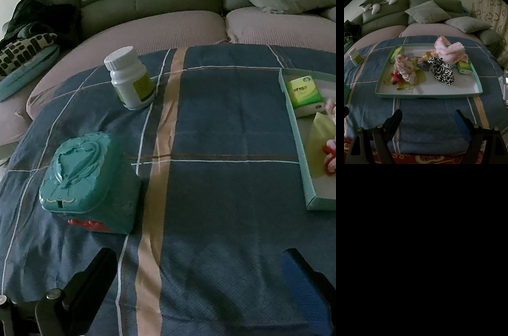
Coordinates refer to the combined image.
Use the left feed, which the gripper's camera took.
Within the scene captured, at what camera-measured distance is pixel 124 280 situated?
0.18m

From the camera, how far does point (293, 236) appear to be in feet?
0.53

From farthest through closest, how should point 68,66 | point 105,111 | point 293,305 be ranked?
point 68,66 > point 105,111 > point 293,305

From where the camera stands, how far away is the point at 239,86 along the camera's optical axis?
305mm

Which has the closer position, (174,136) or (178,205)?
(178,205)

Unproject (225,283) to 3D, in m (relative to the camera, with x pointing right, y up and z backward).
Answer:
(0.047, -0.097, -0.154)

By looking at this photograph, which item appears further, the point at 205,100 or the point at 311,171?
the point at 205,100

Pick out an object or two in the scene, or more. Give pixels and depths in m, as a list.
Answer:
- teal tissue box [89, 179]: 0.163 m
- white pill bottle [131, 76]: 0.295 m

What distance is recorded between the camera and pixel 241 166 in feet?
0.73

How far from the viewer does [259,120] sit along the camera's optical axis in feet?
0.84

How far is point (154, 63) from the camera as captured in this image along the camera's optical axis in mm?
424

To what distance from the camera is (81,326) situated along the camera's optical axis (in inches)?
2.48

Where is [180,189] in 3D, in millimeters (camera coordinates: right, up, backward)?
(13, -23, -225)

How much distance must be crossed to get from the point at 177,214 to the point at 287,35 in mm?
591

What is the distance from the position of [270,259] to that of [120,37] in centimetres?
80.0

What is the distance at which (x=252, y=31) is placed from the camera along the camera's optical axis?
0.50 metres

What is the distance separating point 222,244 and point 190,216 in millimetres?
43

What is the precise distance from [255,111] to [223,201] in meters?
0.14
